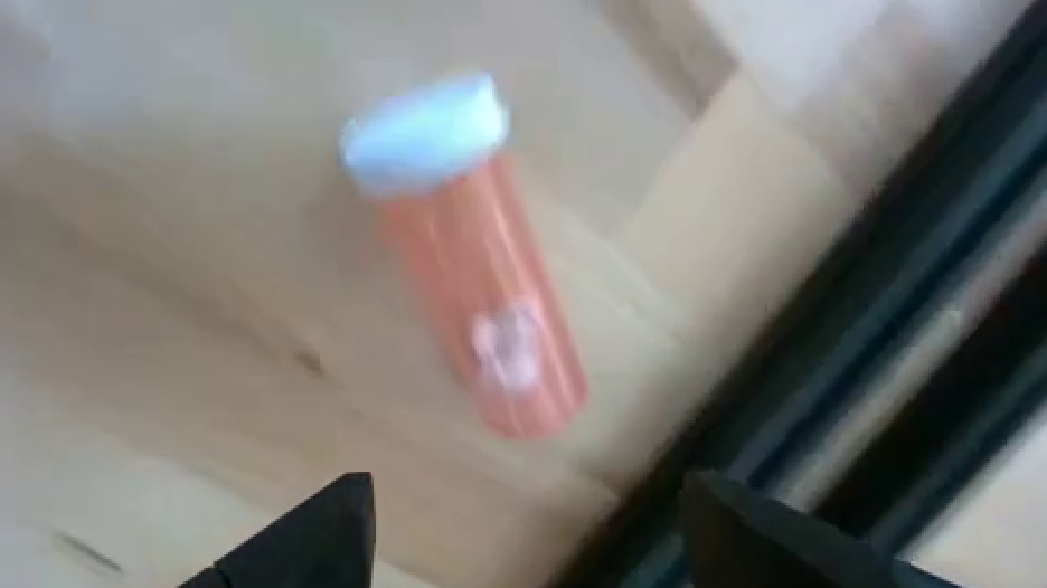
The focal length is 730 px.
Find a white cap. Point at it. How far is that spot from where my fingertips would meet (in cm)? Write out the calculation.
Where the fingertips would meet: pixel (548, 509), depth: about 10.9 cm
White cap: pixel (428, 135), depth: about 12.4 cm
Forward = object depth - fingertip depth = 12.4 - 10.9 = 1.5 cm
Right of the fingertips: about -1.9 cm
Down from the fingertips: about -6.1 cm
Straight-line distance = sqrt(forward^2 + right^2 + down^2) = sqrt(1.5^2 + (-1.9)^2 + (-6.1)^2) = 6.6 cm
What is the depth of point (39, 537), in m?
0.141
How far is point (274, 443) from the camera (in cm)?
14.7
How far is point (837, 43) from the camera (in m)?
0.147
